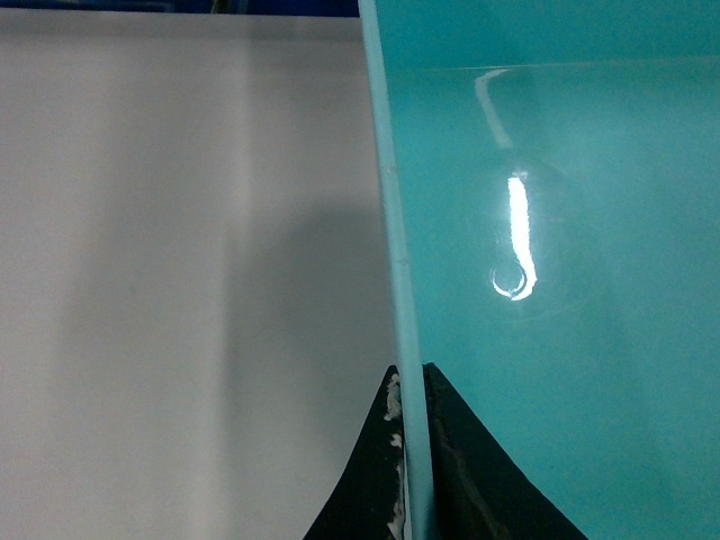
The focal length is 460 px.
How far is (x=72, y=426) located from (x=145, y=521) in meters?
0.06

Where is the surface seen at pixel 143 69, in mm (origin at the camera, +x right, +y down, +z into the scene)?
(-176, -165, 349)

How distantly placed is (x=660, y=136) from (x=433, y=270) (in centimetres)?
13.1

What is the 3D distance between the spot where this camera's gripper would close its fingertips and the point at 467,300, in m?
0.09

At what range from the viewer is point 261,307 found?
272 millimetres

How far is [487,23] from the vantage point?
0.20m

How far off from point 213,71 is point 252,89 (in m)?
0.04

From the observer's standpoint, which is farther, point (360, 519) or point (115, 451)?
point (115, 451)

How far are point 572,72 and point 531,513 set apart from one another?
221 millimetres

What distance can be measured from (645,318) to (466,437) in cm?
14.6

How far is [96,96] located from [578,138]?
1.095 feet

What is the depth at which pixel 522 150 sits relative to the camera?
205 millimetres

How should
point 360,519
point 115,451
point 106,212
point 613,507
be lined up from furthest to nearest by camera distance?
point 106,212, point 115,451, point 613,507, point 360,519

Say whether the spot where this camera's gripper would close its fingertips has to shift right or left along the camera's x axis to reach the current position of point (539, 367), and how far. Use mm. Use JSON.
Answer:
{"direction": "right", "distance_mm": 56}

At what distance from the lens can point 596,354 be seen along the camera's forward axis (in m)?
0.18

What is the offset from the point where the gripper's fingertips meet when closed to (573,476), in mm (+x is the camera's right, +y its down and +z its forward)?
(65, 49, 63)

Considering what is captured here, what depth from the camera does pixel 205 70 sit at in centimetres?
35.3

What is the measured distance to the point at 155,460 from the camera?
0.758 ft

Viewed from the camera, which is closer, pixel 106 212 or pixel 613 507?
pixel 613 507

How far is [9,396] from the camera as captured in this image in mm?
233

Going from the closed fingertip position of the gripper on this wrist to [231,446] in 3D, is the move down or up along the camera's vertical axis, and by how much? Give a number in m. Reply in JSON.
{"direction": "down", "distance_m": 0.064}

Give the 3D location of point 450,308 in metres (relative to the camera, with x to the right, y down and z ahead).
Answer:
(0.032, 0.011, 0.180)

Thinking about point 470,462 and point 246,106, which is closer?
point 470,462

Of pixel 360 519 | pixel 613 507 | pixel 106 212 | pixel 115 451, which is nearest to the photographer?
pixel 360 519

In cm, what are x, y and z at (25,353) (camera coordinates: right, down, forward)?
(-18.8, 4.0, 24.5)

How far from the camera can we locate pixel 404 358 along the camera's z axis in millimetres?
81

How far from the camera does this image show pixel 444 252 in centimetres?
18.8
